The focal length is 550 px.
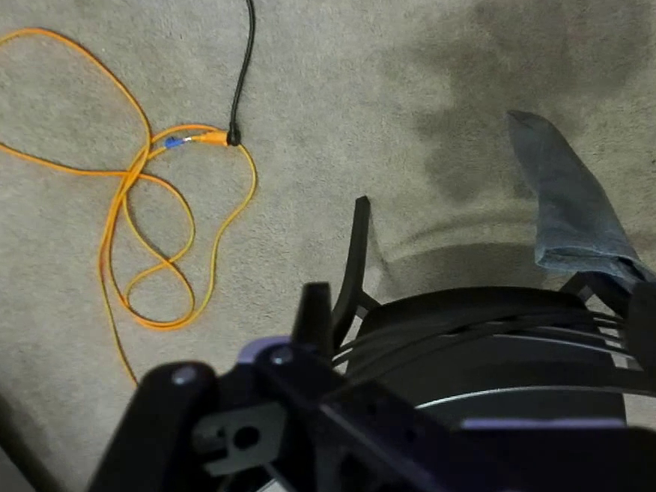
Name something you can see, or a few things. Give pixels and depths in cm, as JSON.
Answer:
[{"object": "bag", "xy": [575, 201], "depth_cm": 61.8}]

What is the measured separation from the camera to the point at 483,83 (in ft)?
3.615

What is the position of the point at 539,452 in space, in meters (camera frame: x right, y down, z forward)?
(0.035, 0.034, 0.087)

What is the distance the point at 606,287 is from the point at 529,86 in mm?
518

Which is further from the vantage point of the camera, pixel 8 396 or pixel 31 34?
pixel 8 396

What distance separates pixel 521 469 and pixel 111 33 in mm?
1277

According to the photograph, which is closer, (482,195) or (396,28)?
(396,28)

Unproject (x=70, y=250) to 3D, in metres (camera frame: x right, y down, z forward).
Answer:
(-0.603, 0.011, 1.360)

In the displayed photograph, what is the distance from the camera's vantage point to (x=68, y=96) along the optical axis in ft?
4.047

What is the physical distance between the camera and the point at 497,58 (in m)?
1.082

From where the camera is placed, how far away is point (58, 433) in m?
1.551

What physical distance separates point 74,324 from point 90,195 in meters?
0.347

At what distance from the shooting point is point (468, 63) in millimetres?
1094

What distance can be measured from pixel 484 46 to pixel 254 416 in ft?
3.629

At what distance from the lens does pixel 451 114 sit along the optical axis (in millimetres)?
1133

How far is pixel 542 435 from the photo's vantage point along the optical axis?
0.092m

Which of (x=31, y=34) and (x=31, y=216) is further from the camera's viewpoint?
(x=31, y=216)

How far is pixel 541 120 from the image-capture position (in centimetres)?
78.8
